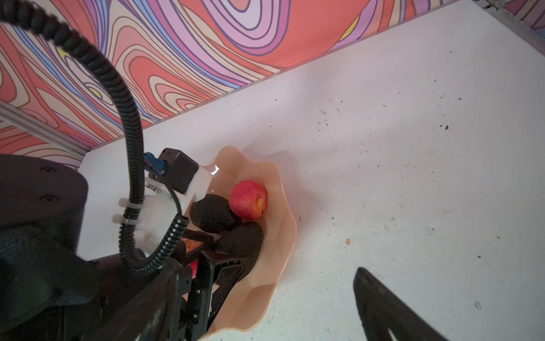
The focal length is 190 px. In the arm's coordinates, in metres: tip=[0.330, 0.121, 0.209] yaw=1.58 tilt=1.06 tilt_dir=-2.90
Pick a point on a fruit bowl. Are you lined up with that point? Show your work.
Fruit bowl: pixel (243, 310)
Where the gripper would land, going straight down: (318, 287)
Gap right in the image ≈ -0.082 m
Gap up in the image ≈ -0.021 m
Image right, in the arm's axes = (cos(yaw), sin(yaw)) = (cos(1.58), sin(1.58)) = (-0.009, 1.000)
Image up, in the arm's axes = (-sin(yaw), cos(yaw)) = (-1.000, -0.009)
Move = gap right · image right + gap up · image up = -0.082 · (-0.009, 1.000) + (-0.021) · (-1.000, -0.009) = (0.022, -0.082) m
Goal = tip + move = (0.330, 0.121) + (0.022, -0.082) = (0.352, 0.039) m
Length of the move = √(0.022² + (-0.082)²) = 0.085 m
Lined up (within 0.02 m)? 0.085 ≥ 0.02, so no
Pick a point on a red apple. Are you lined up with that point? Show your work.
Red apple: pixel (248, 194)
Where the gripper would land, going straight down: (318, 287)
Gap right in the image ≈ -0.072 m
Gap up in the image ≈ 0.109 m
Image right, in the arm's axes = (cos(yaw), sin(yaw)) = (cos(1.58), sin(1.58)) = (-0.009, 1.000)
Image up, in the arm's axes = (-sin(yaw), cos(yaw)) = (-1.000, -0.009)
Move = gap right · image right + gap up · image up = -0.072 · (-0.009, 1.000) + 0.109 · (-1.000, -0.009) = (-0.108, -0.073) m
Goal = tip + move = (0.330, 0.121) + (-0.108, -0.073) = (0.222, 0.048) m
Length of the move = √((-0.108)² + (-0.073)²) = 0.130 m
Lined up (within 0.02 m)? 0.130 ≥ 0.02, so no
